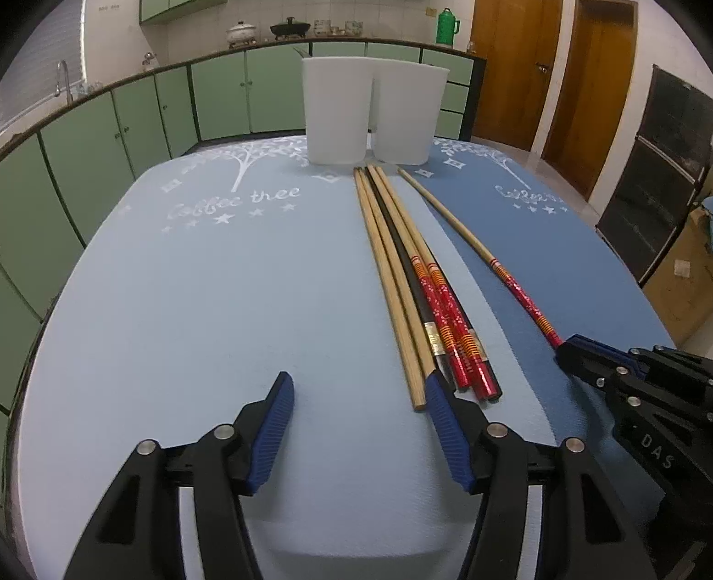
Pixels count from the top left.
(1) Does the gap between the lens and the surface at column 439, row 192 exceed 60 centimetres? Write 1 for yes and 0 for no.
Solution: 0
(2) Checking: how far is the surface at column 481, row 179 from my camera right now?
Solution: 29.2 centimetres or so.
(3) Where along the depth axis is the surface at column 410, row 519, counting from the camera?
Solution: Somewhere near 8.4 centimetres.
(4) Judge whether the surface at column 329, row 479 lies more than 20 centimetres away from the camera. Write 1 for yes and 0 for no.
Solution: 0
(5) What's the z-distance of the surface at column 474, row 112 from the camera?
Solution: It's about 164.2 centimetres away.
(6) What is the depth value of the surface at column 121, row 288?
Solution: I'd estimate 15.8 centimetres.
